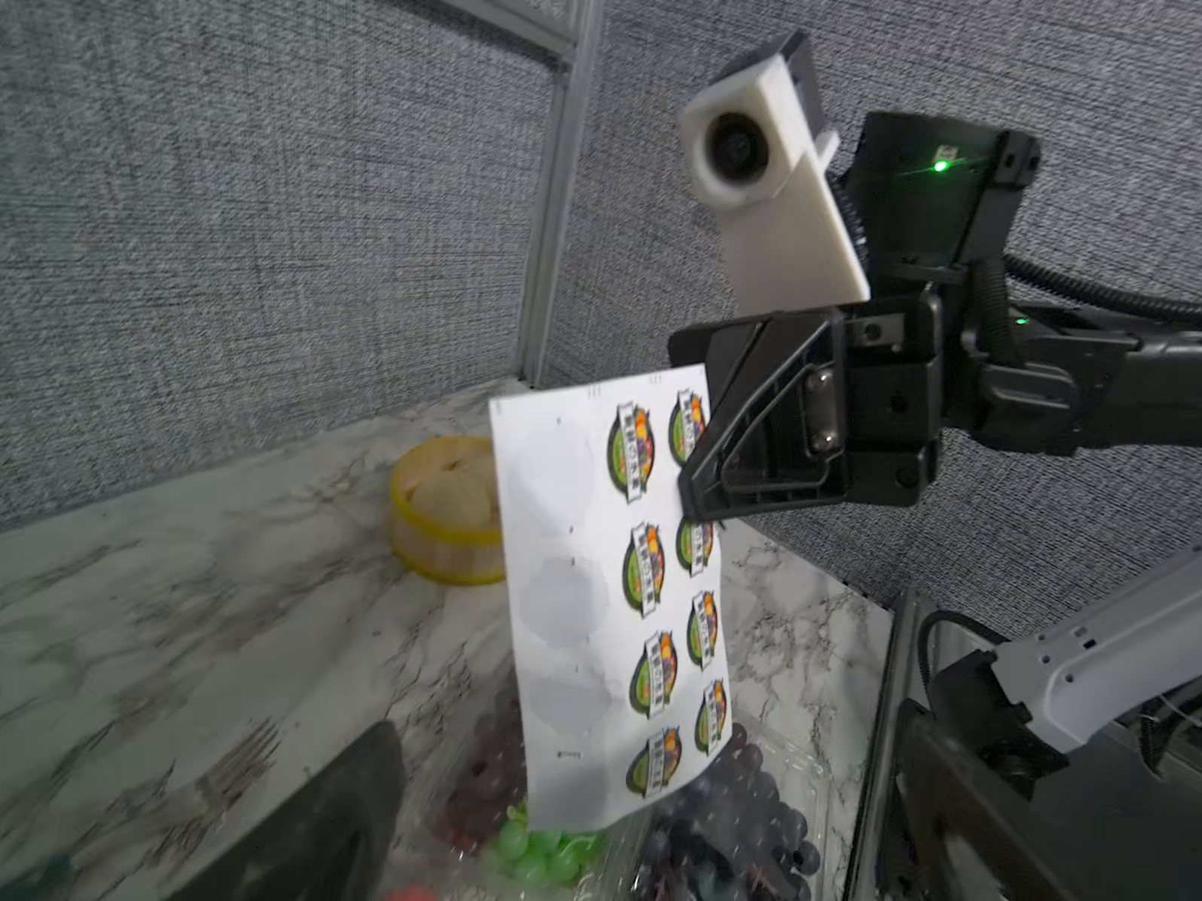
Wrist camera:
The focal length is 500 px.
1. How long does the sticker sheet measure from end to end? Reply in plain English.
That's around 99 millimeters.
